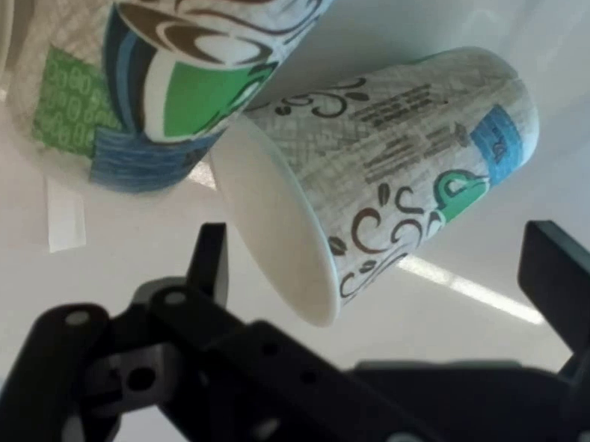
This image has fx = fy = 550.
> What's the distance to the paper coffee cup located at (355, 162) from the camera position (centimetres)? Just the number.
17.8
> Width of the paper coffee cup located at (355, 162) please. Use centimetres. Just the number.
6.6
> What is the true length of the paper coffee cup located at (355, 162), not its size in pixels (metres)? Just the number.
0.124
